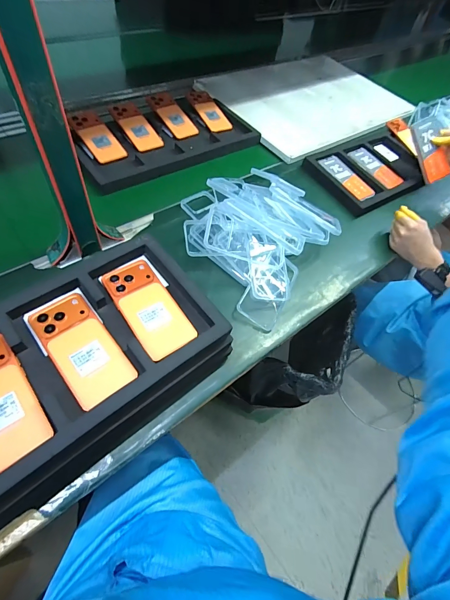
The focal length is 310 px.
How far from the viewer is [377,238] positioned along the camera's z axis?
0.785 metres

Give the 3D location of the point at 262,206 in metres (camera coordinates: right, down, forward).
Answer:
(0.080, -0.196, 0.656)

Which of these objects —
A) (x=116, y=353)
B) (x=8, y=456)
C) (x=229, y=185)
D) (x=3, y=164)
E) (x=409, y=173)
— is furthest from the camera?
(x=3, y=164)

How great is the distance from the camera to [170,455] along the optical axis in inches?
23.07

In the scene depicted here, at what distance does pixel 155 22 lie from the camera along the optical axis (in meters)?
1.398

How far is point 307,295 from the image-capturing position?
639 mm

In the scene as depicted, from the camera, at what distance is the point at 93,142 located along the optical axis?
2.493 feet

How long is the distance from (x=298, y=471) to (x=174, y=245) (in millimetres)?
983

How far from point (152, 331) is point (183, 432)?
77.6 centimetres

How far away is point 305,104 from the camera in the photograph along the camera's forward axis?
1085 mm

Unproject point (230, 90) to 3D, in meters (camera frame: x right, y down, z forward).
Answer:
(0.018, -0.702, 1.044)

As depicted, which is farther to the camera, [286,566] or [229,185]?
[286,566]

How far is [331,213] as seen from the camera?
82.6 cm

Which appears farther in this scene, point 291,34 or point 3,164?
point 291,34

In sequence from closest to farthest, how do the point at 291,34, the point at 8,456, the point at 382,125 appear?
1. the point at 8,456
2. the point at 382,125
3. the point at 291,34

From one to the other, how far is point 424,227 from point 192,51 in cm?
149.9

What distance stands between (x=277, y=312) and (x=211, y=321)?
0.189 m

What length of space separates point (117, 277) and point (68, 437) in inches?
9.07

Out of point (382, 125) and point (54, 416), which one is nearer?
point (54, 416)

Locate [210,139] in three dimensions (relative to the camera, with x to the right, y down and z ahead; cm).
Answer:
(-4.1, -44.9, 87.3)

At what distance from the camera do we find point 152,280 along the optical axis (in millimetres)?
491

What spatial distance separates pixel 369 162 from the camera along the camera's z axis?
3.036ft

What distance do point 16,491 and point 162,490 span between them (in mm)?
244
